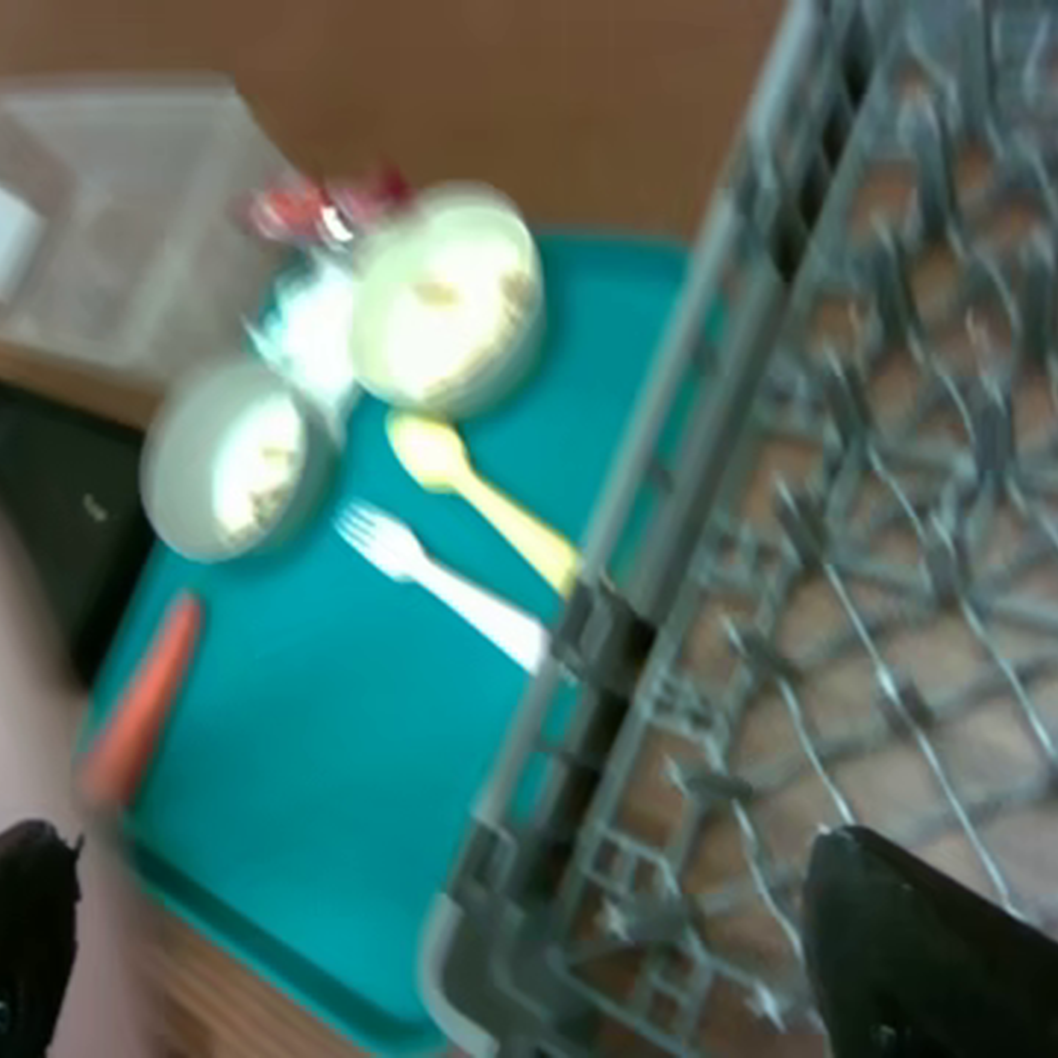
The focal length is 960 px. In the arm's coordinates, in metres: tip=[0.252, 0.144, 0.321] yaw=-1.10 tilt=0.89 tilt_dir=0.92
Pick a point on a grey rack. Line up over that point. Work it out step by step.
Grey rack: at (980, 601)
Where the gripper would land: (846, 874)
Error right in the picture ≈ 0.061 m
Error up in the picture ≈ 0.097 m
Picture right, in the arm's axes = (cos(yaw), sin(yaw)) = (cos(-1.10), sin(-1.10)) = (0.454, -0.891)
Picture up, in the arm's axes = (-sin(yaw), cos(yaw)) = (0.891, 0.454)
Move = error right · picture right + error up · picture up = 0.061 · (0.454, -0.891) + 0.097 · (0.891, 0.454) = (0.114, -0.010) m
Target = tip + move = (0.252, 0.144) + (0.114, -0.010) = (0.366, 0.134) m
Length of the move = √(0.114² + (-0.010)²) = 0.114 m
Lined up to begin with (within 0.02 m)? 0.114 ≥ 0.02, so no
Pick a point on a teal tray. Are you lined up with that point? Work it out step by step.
Teal tray: at (292, 827)
Where the gripper would land: (846, 874)
Error right in the picture ≈ -0.270 m
Error up in the picture ≈ 0.022 m
Picture right, in the arm's axes = (cos(yaw), sin(yaw)) = (cos(-1.10), sin(-1.10)) = (0.454, -0.891)
Picture up, in the arm's axes = (-sin(yaw), cos(yaw)) = (0.891, 0.454)
Move = error right · picture right + error up · picture up = -0.270 · (0.454, -0.891) + 0.022 · (0.891, 0.454) = (-0.103, 0.251) m
Target = tip + move = (0.252, 0.144) + (-0.103, 0.251) = (0.149, 0.395) m
Length of the move = √((-0.103)² + 0.251²) = 0.271 m
Lined up (within 0.02 m)? 0.271 ≥ 0.02, so no
